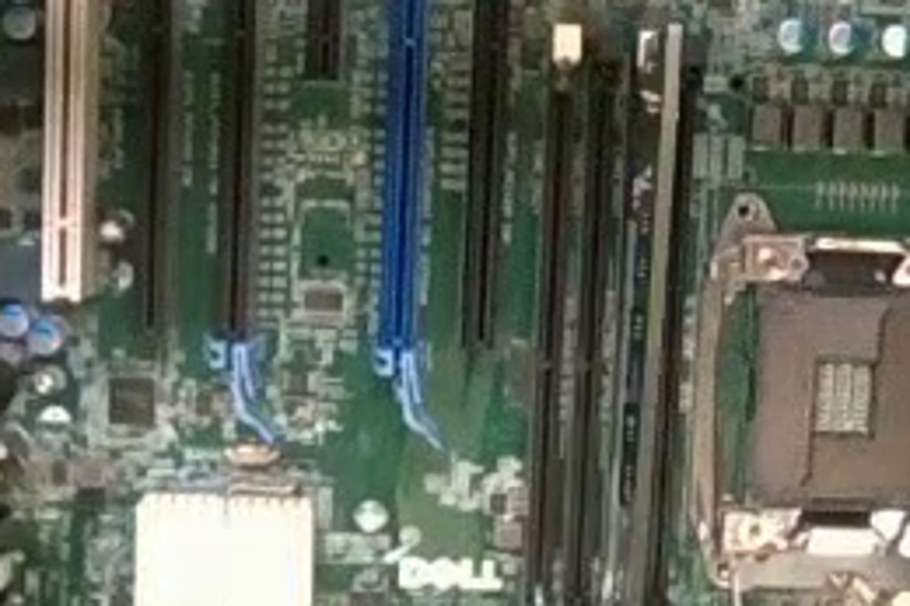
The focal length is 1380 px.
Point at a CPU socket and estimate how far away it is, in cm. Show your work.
Location: (834, 338)
Endpoints: (831, 581), (843, 234)
Apparent span = √((843 - 831)² + (581 - 234)²) = 347 px
True span ≈ 9.0 cm
Distance from the camera = focal length × true span / apparent span = 1380 × 9.0 / 347 = 35.8 cm
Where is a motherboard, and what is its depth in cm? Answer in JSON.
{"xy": [484, 225], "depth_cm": 34.2}
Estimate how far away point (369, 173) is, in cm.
34.7
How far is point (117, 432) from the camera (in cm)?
35.0
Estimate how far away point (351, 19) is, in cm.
34.4
